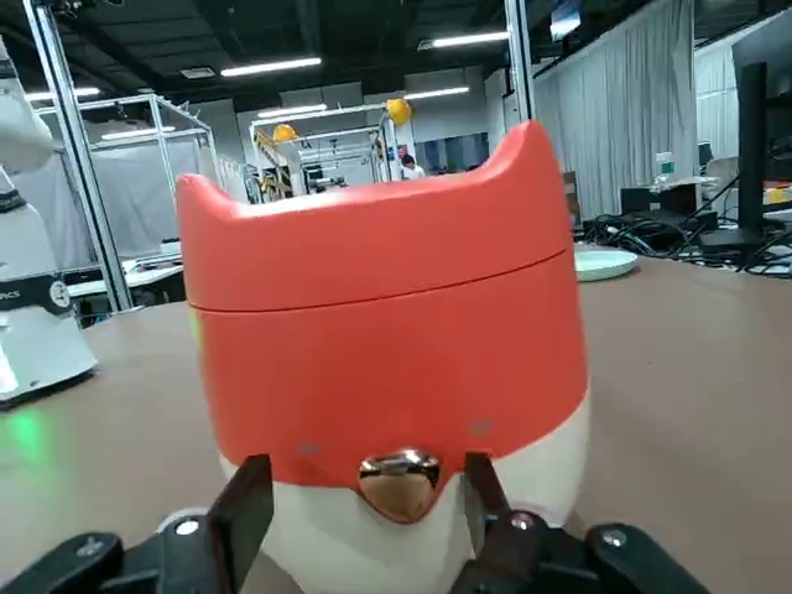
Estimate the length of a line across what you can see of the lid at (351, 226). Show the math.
Actual span ≈ 13.9 cm
Edge pixels: (182, 253), (561, 193)
Span in pixels = √((561 − 182)² + (253 − 193)²) = 384 px
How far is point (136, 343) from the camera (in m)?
0.81
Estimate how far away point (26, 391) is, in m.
0.57
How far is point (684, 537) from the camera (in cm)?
22.1
